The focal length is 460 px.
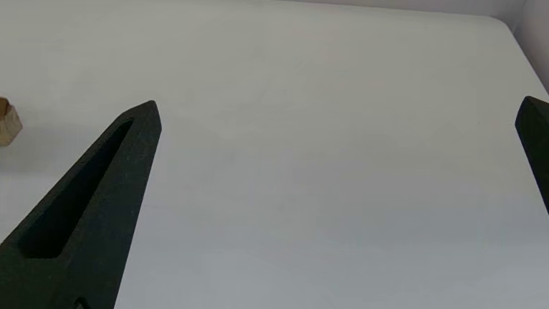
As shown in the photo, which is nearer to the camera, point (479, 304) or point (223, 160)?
point (479, 304)

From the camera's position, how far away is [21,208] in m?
0.391

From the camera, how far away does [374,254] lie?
364 millimetres

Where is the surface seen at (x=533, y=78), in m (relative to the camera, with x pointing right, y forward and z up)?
(0.327, 0.564, 0.096)

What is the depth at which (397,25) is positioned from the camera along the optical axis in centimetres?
65.8

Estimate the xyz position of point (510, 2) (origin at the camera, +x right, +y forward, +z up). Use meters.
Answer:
(0.352, 0.661, 0.226)

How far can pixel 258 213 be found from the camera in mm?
394

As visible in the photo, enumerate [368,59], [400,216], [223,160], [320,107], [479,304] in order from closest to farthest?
[479,304] < [400,216] < [223,160] < [320,107] < [368,59]

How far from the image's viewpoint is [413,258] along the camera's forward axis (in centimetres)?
36.1

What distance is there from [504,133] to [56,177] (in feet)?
1.452

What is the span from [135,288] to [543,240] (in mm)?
326

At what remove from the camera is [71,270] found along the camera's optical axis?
0.077 meters

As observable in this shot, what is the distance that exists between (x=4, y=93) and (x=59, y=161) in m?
0.145

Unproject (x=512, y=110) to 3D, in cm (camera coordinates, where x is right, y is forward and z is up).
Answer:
(27.3, 51.3, 5.1)

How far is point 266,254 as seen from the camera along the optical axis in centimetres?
36.3

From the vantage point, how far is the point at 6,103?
0.438m

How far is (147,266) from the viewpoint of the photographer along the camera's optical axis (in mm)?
353

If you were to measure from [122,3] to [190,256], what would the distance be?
471 millimetres

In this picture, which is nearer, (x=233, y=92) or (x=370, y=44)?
(x=233, y=92)

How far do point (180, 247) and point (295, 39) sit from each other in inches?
14.06

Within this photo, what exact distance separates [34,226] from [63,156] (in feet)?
1.277

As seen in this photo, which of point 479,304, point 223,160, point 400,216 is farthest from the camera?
point 223,160

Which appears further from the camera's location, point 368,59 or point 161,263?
point 368,59
